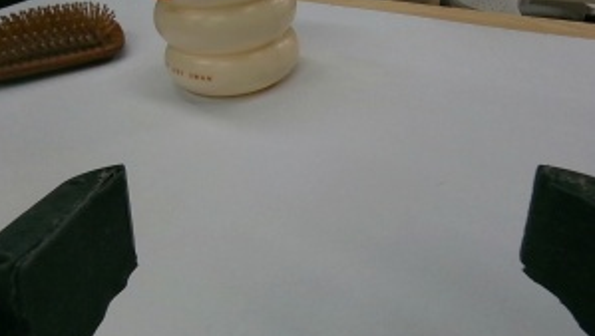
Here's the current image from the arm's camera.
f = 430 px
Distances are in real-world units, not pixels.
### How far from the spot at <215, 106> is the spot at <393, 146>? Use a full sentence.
The distance of the spot at <393, 146> from the spot at <215, 106> is about 12.8cm.

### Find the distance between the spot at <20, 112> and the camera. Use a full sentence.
In this image, the depth of the spot at <20, 112> is roughly 32.1cm.

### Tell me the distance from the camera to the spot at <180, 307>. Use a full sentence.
Relative to the camera, the spot at <180, 307> sits at a depth of 17.7cm.

